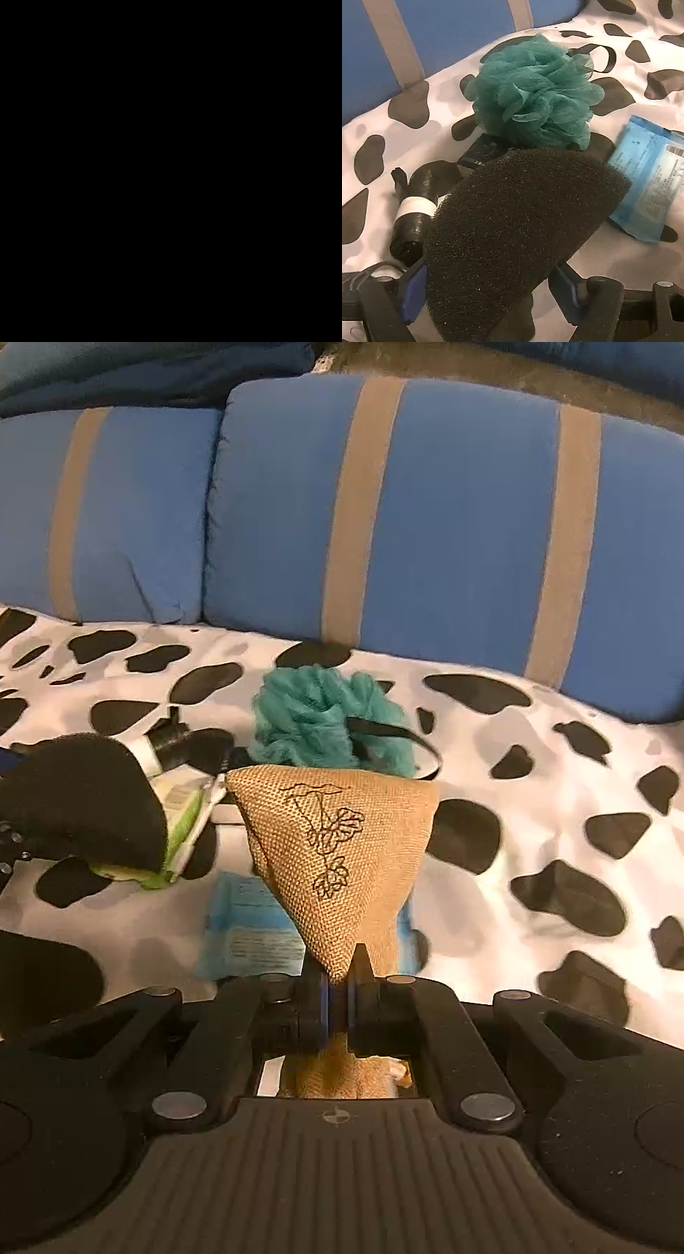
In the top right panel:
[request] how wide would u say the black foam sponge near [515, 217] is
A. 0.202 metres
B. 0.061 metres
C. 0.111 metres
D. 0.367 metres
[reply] B
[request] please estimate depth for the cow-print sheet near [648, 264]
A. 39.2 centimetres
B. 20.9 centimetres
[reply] B
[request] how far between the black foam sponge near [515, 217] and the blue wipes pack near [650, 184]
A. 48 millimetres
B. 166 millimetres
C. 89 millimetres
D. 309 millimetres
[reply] B
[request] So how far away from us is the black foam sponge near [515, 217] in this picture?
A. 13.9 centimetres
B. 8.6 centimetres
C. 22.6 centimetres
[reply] A
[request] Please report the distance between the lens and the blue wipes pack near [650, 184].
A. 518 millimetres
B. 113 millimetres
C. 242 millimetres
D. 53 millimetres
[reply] C
